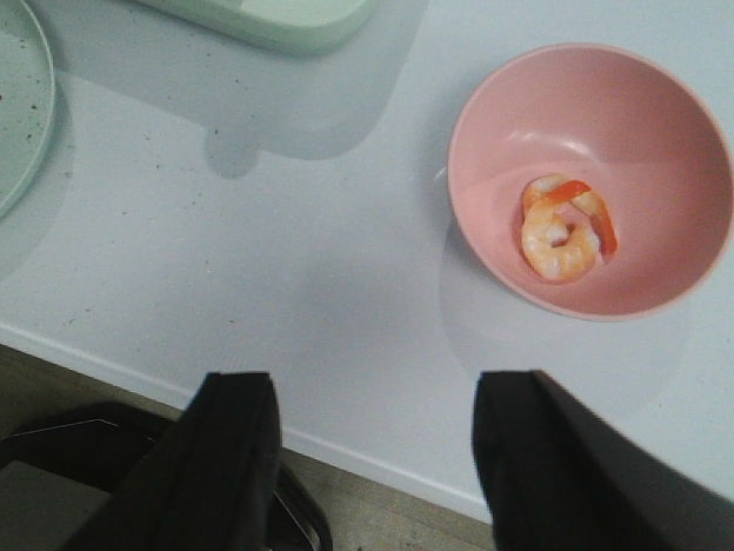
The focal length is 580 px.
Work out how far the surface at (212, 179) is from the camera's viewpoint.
about 318 mm

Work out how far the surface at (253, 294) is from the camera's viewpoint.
about 307 mm

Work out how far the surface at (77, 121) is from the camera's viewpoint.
about 317 mm

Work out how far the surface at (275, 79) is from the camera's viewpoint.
about 332 mm

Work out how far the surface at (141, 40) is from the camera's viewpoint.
about 330 mm

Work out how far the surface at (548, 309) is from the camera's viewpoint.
about 256 mm

